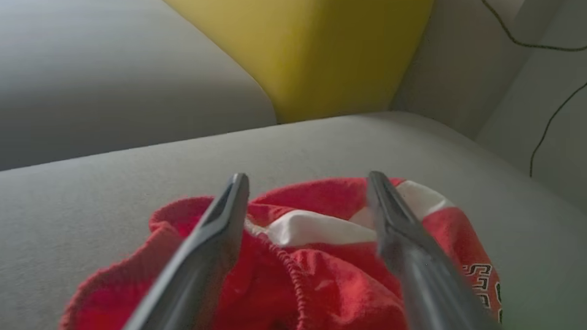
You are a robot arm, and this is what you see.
est. distance the surface at 0,64 to the yellow cushion at 294,13 - 48.5 centimeters
est. distance the surface at 566,281 to the surface at 150,39 - 82.0 centimeters
est. distance the surface at 496,186 to the surface at 390,29 - 32.8 centimeters
est. distance the surface at 577,245 to the surface at 217,101 - 59.4 centimeters
